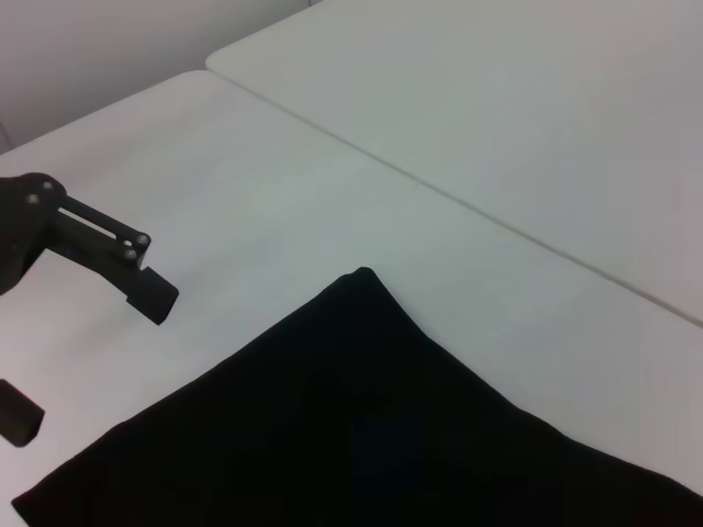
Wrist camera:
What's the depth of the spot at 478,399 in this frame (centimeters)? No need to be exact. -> 36 cm
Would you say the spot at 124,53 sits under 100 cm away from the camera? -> Yes
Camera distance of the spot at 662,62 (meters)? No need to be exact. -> 0.60 m
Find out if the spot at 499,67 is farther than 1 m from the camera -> No
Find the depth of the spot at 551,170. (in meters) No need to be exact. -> 0.50 m
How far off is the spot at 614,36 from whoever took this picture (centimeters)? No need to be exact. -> 64 cm
